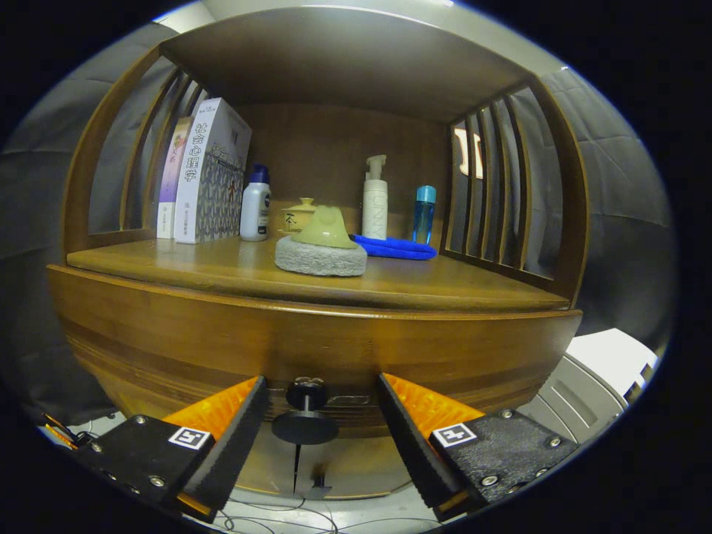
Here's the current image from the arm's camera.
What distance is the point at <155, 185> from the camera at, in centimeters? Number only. 24.9
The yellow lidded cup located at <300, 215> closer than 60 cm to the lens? Yes.
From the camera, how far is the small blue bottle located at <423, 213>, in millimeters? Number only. 406
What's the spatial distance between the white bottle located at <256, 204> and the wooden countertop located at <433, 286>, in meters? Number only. 0.276
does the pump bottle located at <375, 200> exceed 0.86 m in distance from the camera No.
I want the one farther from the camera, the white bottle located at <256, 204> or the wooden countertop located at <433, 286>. white bottle
